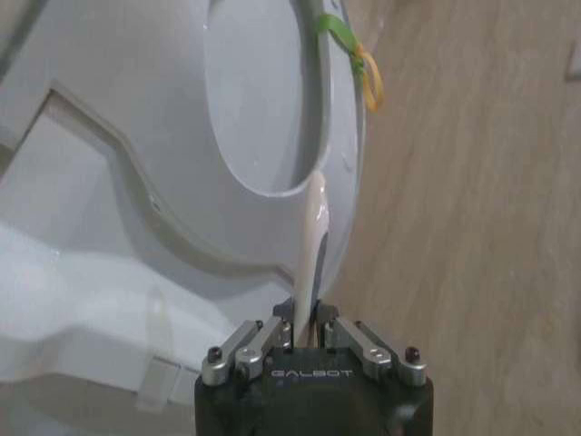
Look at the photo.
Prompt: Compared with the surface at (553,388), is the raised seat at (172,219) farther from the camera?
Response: no

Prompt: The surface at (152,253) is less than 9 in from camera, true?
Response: no

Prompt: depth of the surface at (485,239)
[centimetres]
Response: The surface at (485,239) sits about 62.3 cm away.

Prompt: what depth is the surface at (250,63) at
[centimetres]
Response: It's about 42.6 cm away.

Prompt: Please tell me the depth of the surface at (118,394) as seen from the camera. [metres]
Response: The camera is 0.264 m from the surface at (118,394).

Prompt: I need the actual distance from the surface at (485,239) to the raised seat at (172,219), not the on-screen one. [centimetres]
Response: approx 61.8 cm

